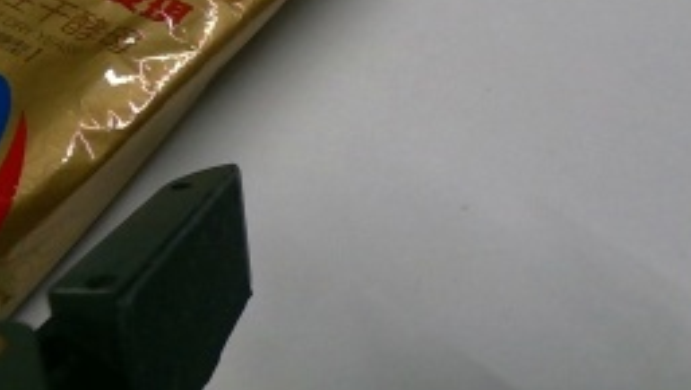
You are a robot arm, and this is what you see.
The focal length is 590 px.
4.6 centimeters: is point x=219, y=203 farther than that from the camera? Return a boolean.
True

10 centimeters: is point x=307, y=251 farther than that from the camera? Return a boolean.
True

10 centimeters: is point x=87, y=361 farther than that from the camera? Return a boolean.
False

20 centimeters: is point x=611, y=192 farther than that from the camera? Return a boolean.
False

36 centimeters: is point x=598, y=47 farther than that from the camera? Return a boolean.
False

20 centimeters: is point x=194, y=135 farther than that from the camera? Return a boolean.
False

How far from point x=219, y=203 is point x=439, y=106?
10.6 centimeters.

